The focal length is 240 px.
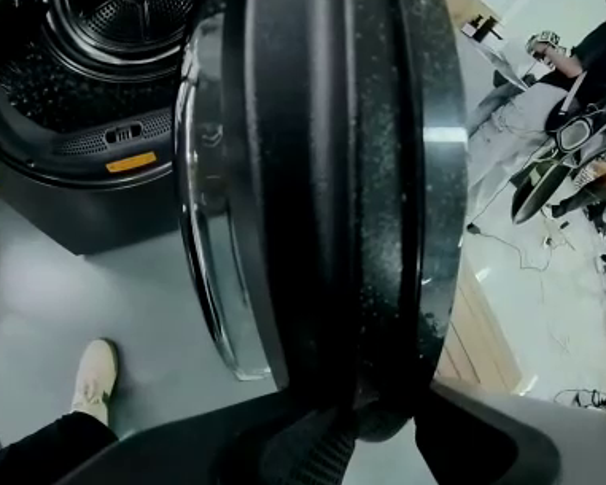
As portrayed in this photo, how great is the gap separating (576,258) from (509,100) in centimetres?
230.1

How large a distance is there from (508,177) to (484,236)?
0.49 m

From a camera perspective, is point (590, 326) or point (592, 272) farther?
point (592, 272)

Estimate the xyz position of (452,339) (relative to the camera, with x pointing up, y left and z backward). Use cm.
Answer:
(-40.2, -59.1, -79.8)

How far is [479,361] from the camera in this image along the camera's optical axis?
791mm

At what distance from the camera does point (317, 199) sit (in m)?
0.06

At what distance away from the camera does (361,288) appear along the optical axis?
2.57 inches

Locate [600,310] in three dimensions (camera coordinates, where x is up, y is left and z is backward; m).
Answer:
(-0.733, -3.277, -1.288)

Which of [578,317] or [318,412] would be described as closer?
[318,412]

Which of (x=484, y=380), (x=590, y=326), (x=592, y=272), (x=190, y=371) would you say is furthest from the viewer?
(x=592, y=272)

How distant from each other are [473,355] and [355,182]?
3.745 feet

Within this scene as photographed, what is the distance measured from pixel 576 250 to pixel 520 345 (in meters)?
1.99

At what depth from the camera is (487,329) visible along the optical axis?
906 mm

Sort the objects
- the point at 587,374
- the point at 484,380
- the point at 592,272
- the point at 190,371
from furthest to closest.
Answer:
the point at 592,272 → the point at 587,374 → the point at 484,380 → the point at 190,371

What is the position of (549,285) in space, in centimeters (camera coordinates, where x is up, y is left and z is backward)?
(-33.0, -200.9, -128.5)

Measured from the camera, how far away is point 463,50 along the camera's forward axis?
860 mm

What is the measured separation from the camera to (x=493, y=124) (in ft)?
3.20

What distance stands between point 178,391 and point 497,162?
1669mm

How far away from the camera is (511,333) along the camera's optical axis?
1.03 m

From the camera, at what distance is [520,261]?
1320 millimetres

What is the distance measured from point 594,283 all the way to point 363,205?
363.4cm

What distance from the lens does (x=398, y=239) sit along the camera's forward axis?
6.0 cm

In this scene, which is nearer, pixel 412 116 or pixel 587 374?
pixel 412 116
